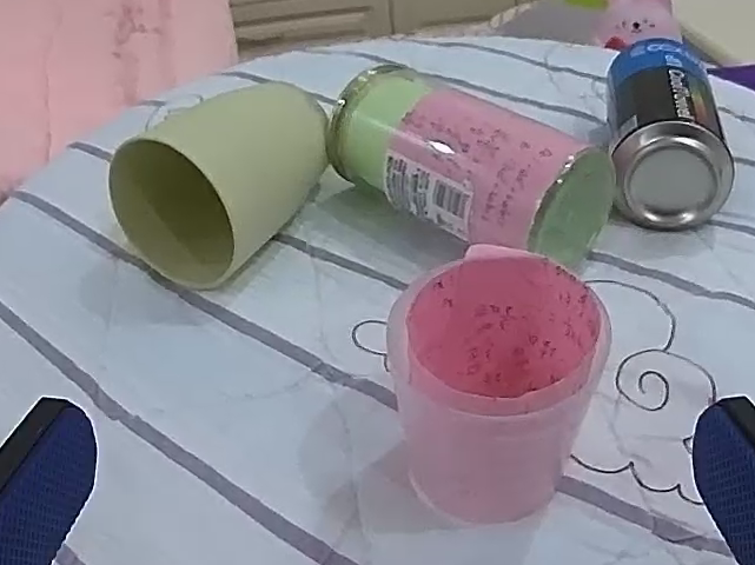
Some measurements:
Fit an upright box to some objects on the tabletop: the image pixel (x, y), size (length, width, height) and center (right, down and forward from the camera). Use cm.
1. pink plastic cup: [498, 356]; [6.3, 5.9, 6.4]; [3.8, 3.9, 22.9] cm

